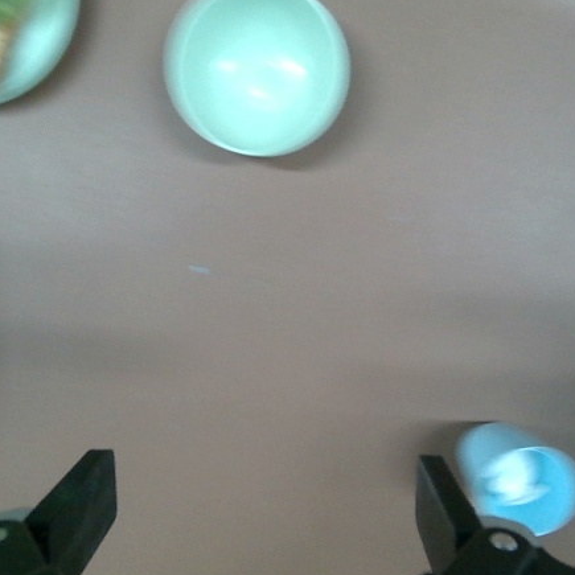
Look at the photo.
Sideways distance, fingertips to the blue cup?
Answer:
right 205 mm
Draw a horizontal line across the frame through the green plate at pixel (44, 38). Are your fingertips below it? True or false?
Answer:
true
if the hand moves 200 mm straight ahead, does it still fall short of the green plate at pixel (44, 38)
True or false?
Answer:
true
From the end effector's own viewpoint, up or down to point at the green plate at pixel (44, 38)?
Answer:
up
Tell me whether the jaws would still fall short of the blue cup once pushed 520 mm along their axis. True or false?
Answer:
false
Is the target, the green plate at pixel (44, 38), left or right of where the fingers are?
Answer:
left
